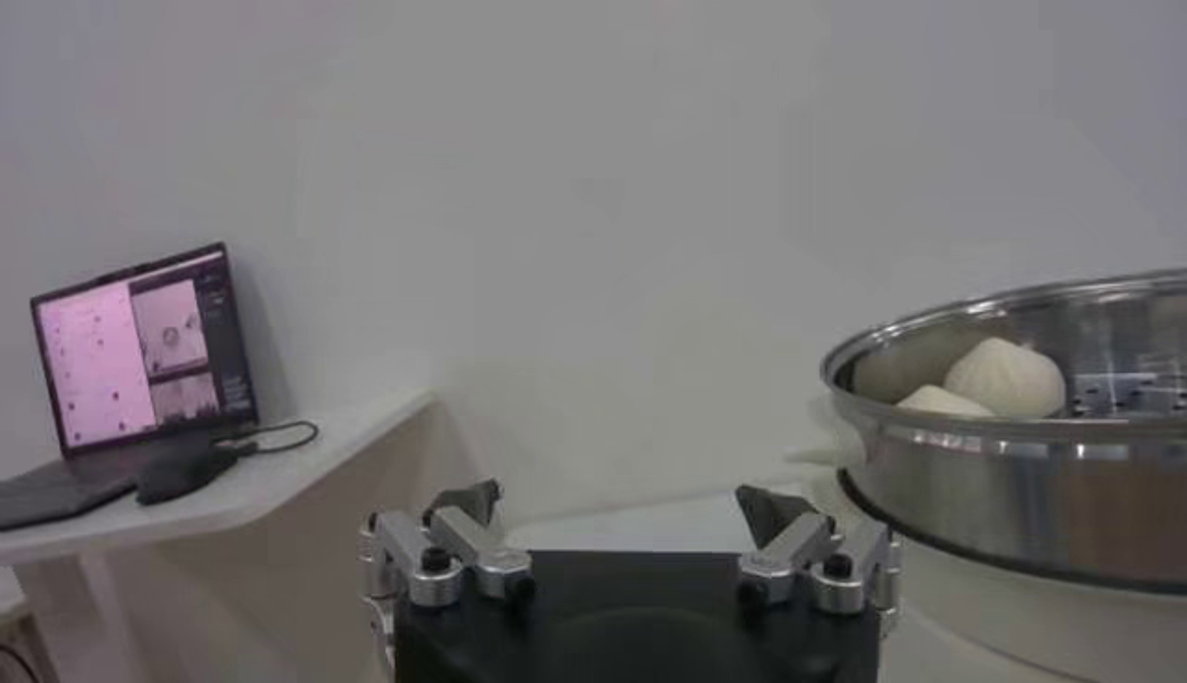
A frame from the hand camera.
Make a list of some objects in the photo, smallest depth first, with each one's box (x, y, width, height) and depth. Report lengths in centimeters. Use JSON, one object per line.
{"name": "metal steamer pot", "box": [822, 271, 365, 323], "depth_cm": 24.2}
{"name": "white steamed bun", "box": [898, 384, 96, 32], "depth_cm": 36.8}
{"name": "white steamed bun", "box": [944, 338, 122, 80], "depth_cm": 41.6}
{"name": "black computer mouse", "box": [135, 442, 121, 63], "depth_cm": 57.4}
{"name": "black laptop", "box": [0, 243, 258, 286], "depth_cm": 86.4}

